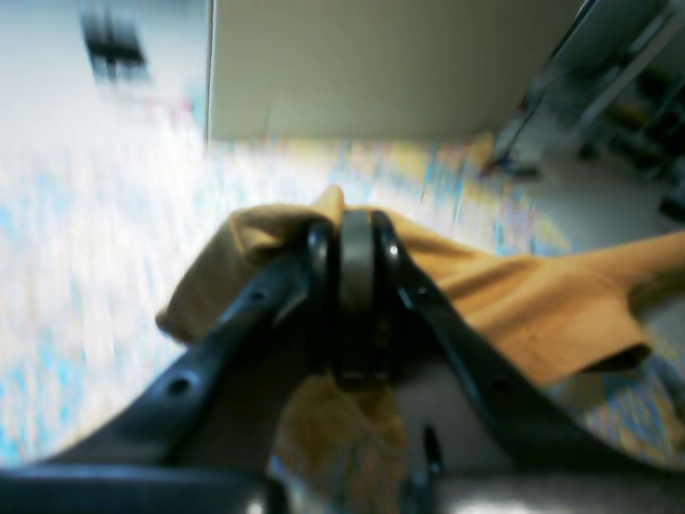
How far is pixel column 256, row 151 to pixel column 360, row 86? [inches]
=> 9.3 inches.
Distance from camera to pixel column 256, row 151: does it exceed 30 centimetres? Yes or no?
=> Yes.
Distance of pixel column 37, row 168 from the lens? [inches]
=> 23.4 inches.
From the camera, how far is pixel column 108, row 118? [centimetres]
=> 71.1 centimetres.
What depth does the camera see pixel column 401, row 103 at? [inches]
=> 31.6 inches.
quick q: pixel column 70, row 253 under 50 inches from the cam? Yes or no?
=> Yes.
